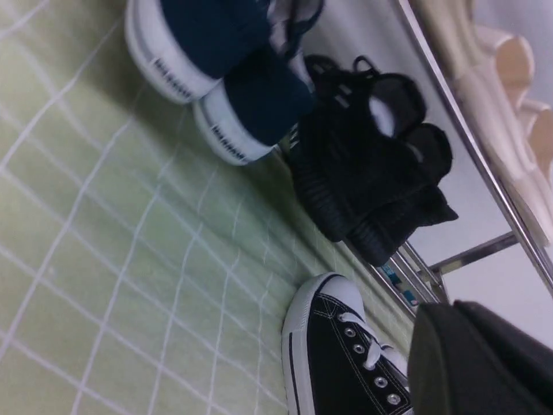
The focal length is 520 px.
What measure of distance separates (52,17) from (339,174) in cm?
26.4

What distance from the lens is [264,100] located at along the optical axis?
1.218 ft

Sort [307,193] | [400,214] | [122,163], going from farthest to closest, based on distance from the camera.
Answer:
[400,214]
[307,193]
[122,163]

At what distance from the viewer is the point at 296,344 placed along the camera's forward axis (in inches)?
17.92

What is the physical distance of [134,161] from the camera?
402mm

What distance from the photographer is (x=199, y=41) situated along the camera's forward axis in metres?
0.336

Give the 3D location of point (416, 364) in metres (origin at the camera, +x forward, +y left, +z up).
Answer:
(0.115, -0.031, -0.034)

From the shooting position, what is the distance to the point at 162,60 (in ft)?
1.136

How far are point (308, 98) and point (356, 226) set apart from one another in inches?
6.04

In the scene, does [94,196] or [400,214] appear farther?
[400,214]

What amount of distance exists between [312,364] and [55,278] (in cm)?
23.8

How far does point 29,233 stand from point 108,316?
0.067m

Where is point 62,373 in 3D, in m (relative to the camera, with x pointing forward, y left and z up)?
(0.268, 0.112, -0.087)

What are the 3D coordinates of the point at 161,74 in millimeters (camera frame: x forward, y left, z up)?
(355, 79, 91)

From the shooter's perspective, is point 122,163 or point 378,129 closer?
point 122,163

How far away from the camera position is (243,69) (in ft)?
1.202

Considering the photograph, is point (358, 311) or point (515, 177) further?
point (515, 177)

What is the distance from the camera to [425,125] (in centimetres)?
52.3

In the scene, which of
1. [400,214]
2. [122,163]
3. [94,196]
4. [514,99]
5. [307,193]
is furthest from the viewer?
[514,99]

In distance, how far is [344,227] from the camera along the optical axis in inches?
18.09

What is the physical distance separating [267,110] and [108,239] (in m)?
0.143

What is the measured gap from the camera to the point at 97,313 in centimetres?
30.4

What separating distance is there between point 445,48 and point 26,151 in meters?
0.401
